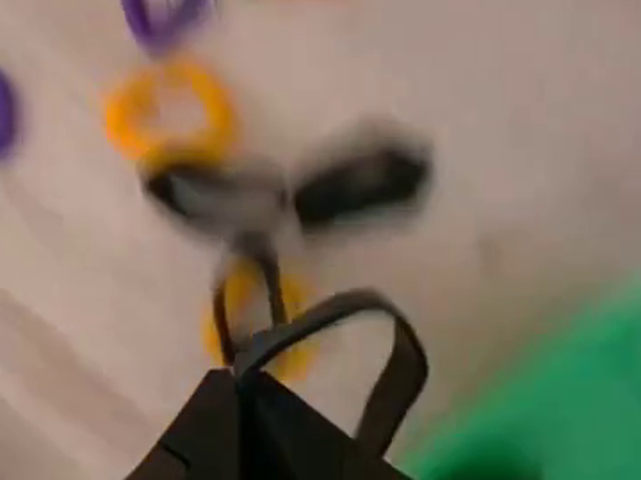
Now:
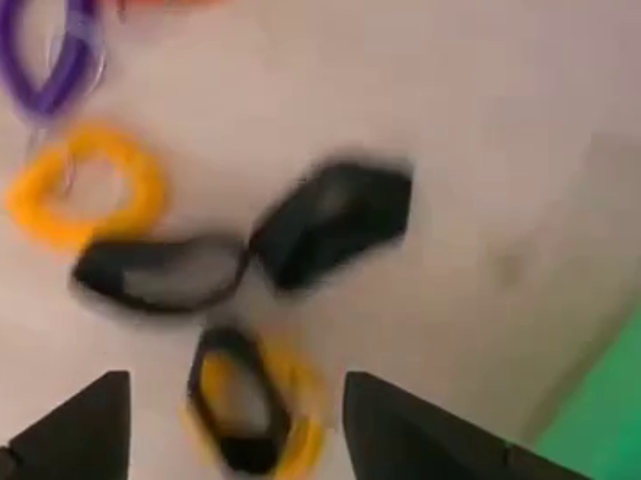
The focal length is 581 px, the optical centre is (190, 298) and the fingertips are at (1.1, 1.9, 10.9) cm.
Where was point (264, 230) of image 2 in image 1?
[305, 173]
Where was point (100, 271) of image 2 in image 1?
[160, 179]
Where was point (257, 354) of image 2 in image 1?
[274, 277]
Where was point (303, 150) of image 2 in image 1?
[356, 117]
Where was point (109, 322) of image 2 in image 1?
[158, 222]
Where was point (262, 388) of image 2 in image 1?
[270, 305]
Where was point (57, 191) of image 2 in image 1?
[145, 106]
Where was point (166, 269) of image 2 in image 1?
[213, 189]
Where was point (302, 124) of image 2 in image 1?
[358, 98]
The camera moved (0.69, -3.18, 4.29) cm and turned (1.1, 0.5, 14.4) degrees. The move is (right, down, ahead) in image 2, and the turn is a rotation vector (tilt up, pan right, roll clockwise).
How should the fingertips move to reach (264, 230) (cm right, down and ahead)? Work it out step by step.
In image 1: (305, 173)
Lens distortion: small
Corrected for the turn = (305, 173) rotated by (-1.1, -0.5, -14.4) degrees = (266, 161)
Shift in y = 161 − 230 = -69 px
Pixels from centre = 161 − 298 = -137 px
Depth = (focal length × move down − pixels from centre × move ahead) / shift = (581 × (-3.18) − (-137) × 4.29) / (-69) = (-1847.58 − (-587.73)) / (-69) = -1259.85 / (-69) = 18.3 cm
Right of the camera = (x − centre x) × depth / focal length = (264 − 190) × 18.3 / 581 = 2.3 cm
Down from the camera = (y − centre y) × depth / focal length = (230 − 298) × 18.3 / 581 = -2.1 cm
From the fingertips = (right, down, depth) − fingertips = (2.3, -2.1, 18.3) − (1.1, 1.9, 10.9) = (1.2, -4.0, 7.4) cm
If I closed now, would that point be between the fingertips? no
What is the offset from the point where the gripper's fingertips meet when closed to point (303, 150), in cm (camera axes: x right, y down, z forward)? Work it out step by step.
In image 1: (356, 117)
Lens distortion: small
Corrected for the turn = (356, 117) rotated by (-1.1, -0.5, -14.4) degrees = (301, 95)
Shift in y = 95 − 150 = -55 px
Pixels from centre = 95 − 298 = -203 px
Depth = (focal length × move down − pixels from centre × move ahead) / shift = (581 × (-3.18) − (-203) × 4.29) / (-55) = (-1847.58 − (-870.87)) / (-55) = -976.71 / (-55) = 17.8 cm
Right of the camera = (x − centre x) × depth / focal length = (303 − 190) × 17.8 / 581 = 3.5 cm
Down from the camera = (y − centre y) × depth / focal length = (150 − 298) × 17.8 / 581 = -4.5 cm
From the fingertips = (right, down, depth) − fingertips = (3.5, -4.5, 17.8) − (1.1, 1.9, 10.9) = (2.4, -6.4, 6.9) cm
If I closed now, would that point be between the fingertips? no
